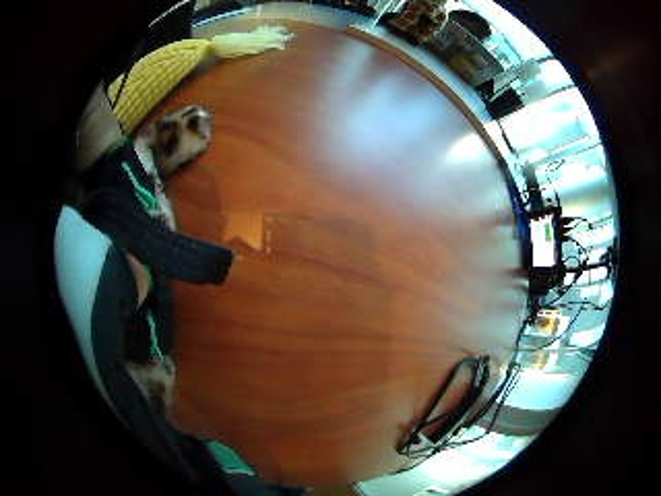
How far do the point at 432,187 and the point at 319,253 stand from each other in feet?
0.306

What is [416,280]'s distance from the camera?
84 mm

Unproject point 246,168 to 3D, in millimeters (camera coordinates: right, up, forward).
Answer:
(-40, 32, 61)

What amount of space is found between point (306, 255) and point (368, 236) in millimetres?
32

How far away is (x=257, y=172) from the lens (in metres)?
0.063

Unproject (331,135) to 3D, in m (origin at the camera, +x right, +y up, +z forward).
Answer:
(-0.002, 0.058, 0.077)

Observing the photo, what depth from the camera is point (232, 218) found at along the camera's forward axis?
57mm

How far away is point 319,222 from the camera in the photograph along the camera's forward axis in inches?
2.73

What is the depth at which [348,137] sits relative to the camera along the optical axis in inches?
3.17

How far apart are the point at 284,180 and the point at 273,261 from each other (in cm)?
3.6

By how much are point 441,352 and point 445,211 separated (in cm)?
10.8

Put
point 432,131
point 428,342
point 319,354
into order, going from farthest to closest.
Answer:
point 432,131, point 428,342, point 319,354

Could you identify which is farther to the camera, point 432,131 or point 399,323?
point 432,131

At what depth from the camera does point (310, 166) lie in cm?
7.1

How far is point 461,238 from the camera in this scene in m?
0.104

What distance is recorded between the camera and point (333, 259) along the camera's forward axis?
69 millimetres

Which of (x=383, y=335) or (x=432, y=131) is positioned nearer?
(x=383, y=335)

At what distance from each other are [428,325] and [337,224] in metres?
0.088

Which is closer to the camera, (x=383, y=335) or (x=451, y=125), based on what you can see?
(x=383, y=335)

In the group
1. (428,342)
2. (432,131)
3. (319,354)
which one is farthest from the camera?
(432,131)

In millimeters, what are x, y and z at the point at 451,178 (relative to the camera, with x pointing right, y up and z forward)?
(99, 51, 108)

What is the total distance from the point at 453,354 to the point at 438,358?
21mm

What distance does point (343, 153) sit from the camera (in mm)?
78
